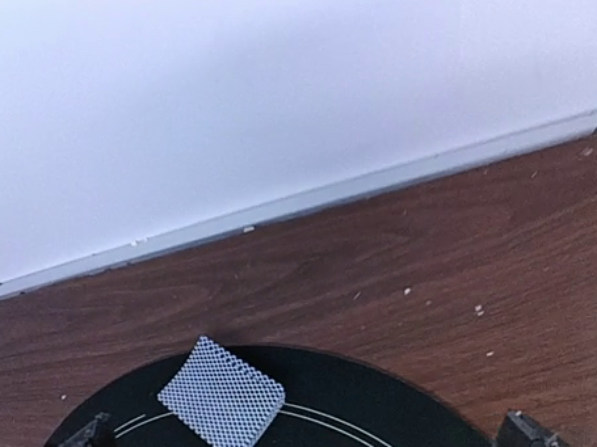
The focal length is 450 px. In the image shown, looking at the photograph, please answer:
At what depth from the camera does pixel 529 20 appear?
296 mm

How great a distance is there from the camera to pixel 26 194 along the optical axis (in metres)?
0.39

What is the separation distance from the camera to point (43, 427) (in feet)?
1.21

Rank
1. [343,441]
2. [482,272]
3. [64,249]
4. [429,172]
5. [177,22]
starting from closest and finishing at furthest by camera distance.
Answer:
[177,22] → [343,441] → [482,272] → [429,172] → [64,249]

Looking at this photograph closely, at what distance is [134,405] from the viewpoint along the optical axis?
1.173ft

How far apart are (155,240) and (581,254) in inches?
16.31

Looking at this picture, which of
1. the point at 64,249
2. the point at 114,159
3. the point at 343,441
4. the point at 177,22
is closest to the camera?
the point at 177,22

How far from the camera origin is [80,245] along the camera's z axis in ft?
1.53

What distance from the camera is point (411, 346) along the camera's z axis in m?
0.33

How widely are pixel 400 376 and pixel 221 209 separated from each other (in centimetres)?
23.6

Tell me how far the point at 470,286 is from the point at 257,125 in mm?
218

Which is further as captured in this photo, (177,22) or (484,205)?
(484,205)

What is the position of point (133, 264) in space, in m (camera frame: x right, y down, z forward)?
(-0.176, 0.044, 0.453)

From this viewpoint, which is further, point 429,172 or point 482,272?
point 429,172

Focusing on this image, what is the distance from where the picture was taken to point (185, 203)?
16.96 inches

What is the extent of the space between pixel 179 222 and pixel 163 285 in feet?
0.23

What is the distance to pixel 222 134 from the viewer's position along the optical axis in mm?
365

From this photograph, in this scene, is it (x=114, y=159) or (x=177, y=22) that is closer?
(x=177, y=22)

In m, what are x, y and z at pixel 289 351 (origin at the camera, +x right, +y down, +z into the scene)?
(-0.008, 0.104, 0.350)

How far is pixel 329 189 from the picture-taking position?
426mm

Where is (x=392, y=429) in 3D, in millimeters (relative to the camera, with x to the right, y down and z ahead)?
(68, 149, 294)

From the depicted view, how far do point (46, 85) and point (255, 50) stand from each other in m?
0.17

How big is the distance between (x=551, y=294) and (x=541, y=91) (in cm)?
18.5
